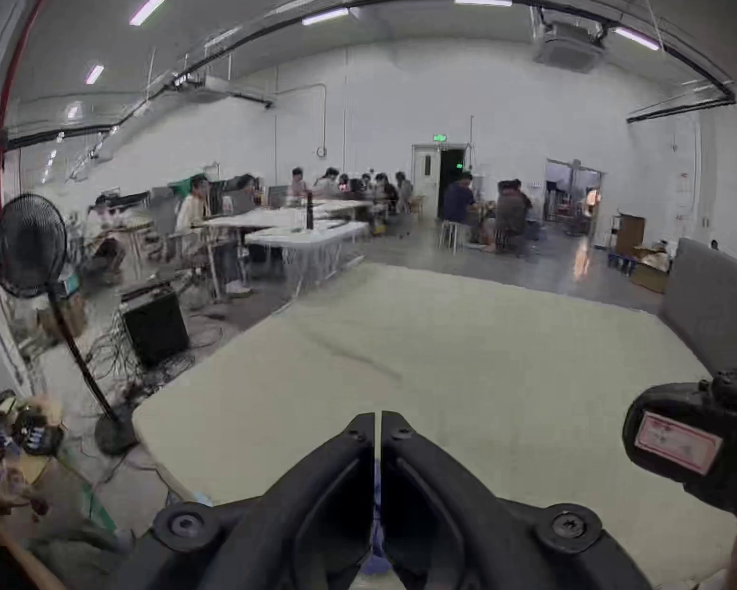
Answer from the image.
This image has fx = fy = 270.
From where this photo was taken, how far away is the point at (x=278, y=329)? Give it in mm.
Close to 925 millimeters.
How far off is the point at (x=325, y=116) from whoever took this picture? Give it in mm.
Approximately 6907 millimeters.
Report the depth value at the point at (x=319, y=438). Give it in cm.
52 centimeters or so.
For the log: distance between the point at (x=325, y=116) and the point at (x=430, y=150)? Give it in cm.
Best guess: 334 centimeters.
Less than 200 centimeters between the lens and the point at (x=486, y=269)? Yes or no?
No.
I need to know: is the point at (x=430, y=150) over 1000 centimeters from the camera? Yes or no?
No.
